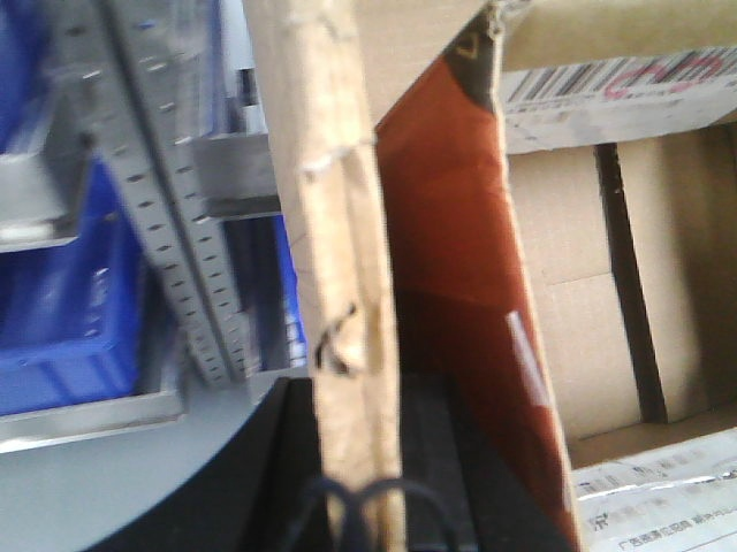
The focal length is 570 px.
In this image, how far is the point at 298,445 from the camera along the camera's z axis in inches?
3.45

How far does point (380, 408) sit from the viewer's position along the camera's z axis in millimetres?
73

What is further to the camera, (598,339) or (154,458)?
(154,458)

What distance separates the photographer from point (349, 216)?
0.08m

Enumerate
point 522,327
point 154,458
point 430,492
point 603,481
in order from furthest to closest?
point 154,458 > point 603,481 > point 522,327 > point 430,492

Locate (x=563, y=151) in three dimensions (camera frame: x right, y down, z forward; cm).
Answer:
(10.1, -4.9, 27.6)

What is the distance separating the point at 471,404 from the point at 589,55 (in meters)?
0.11

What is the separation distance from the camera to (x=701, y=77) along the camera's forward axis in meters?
0.22

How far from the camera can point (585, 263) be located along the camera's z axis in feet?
0.90

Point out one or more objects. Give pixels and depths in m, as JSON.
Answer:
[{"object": "brown corrugated cardboard carton", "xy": [329, 229], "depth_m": 0.075}]

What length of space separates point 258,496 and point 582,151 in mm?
255

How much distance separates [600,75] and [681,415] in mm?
179

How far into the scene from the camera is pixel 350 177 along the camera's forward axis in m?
0.07

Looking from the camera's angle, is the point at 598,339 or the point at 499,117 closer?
the point at 499,117

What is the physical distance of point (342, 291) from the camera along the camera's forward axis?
2.99 inches

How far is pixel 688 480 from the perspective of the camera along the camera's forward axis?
0.23m

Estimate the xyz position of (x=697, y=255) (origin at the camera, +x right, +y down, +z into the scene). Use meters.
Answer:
(0.170, 0.002, 0.283)
